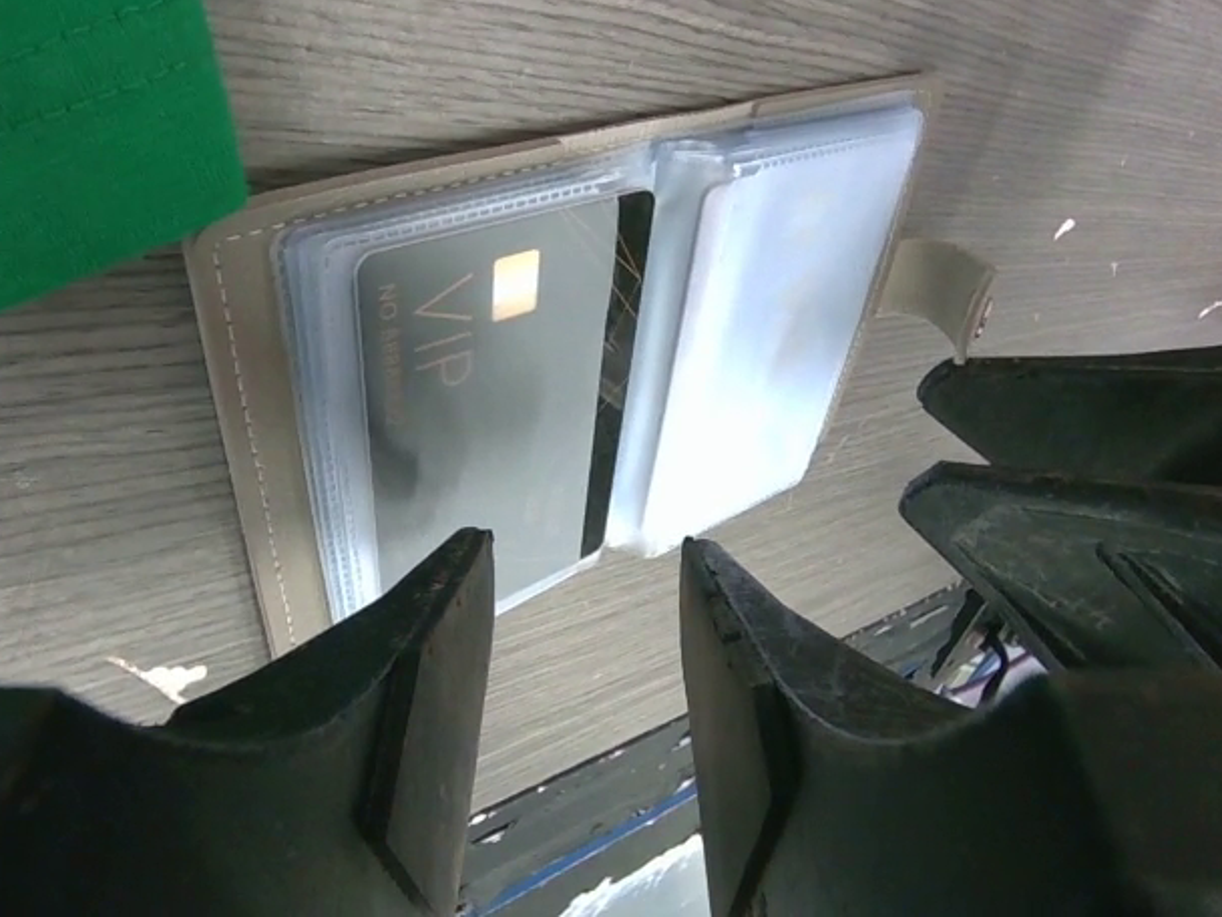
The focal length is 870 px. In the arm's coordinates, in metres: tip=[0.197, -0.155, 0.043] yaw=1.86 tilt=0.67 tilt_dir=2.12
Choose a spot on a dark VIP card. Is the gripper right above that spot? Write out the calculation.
Dark VIP card: at (479, 397)
Where the gripper would land: (514, 477)
Error right in the picture ≈ -0.005 m
Error up in the picture ≈ 0.022 m
Picture right, in the arm's axes = (cos(yaw), sin(yaw)) = (cos(1.86), sin(1.86)) = (-0.285, 0.958)
Picture up, in the arm's axes = (-sin(yaw), cos(yaw)) = (-0.958, -0.285)
Move = error right * picture right + error up * picture up = -0.005 * (-0.285, 0.958) + 0.022 * (-0.958, -0.285) = (-0.020, -0.011) m
Target = tip + move = (0.197, -0.155) + (-0.020, -0.011) = (0.177, -0.166) m
Length of the move = sqrt((-0.020)^2 + (-0.011)^2) = 0.023 m
Lined up (within 0.02 m)? 0.023 >= 0.02, so no
